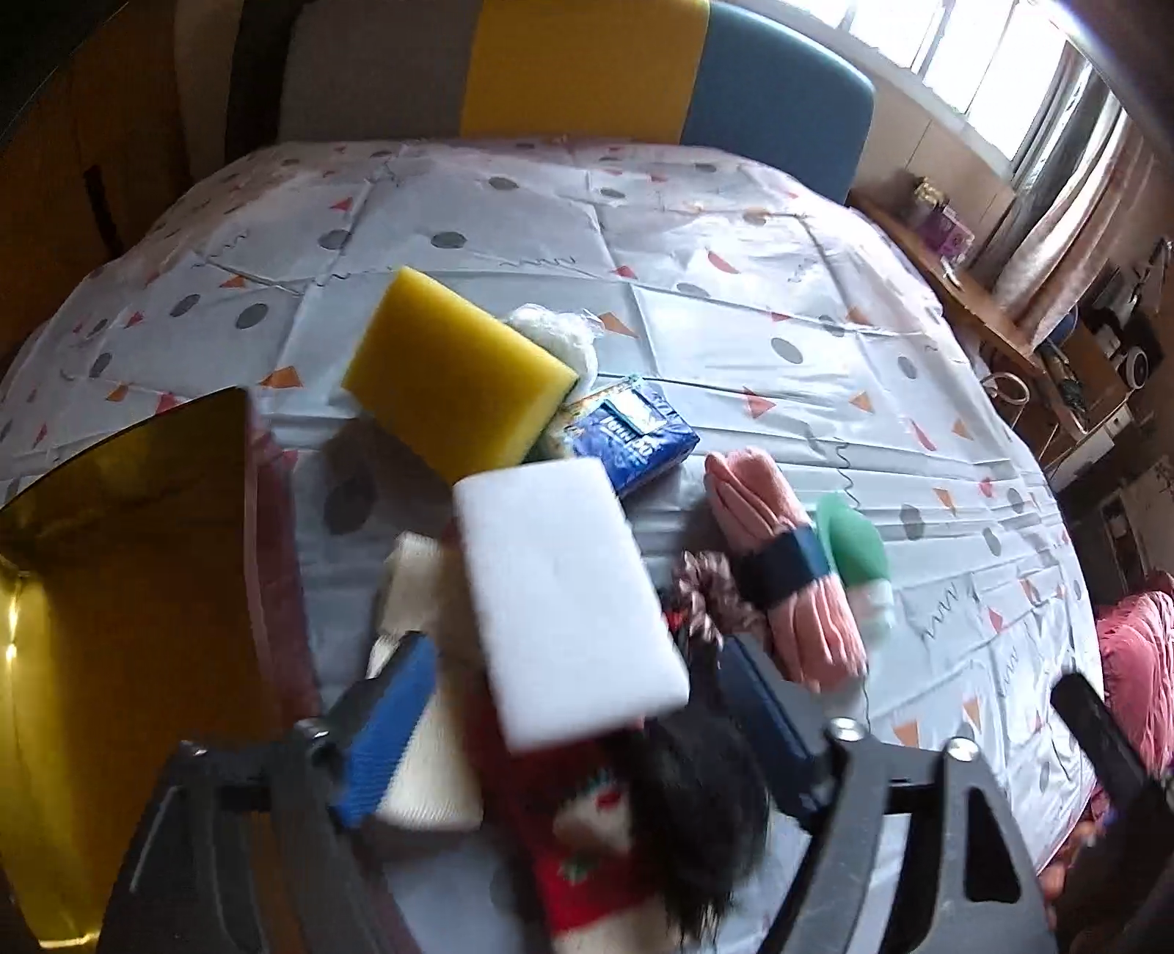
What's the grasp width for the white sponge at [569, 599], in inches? Maybe 2.2in.
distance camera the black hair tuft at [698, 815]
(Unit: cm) Roughly 12.2cm from the viewpoint.
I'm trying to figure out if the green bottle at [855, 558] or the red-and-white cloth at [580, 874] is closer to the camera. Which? The red-and-white cloth sits closer.
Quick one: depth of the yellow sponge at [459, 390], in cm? 17.6cm from the camera.
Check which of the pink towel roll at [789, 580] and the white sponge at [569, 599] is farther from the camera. The pink towel roll.
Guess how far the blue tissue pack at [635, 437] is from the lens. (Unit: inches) 8.3in, roughly.
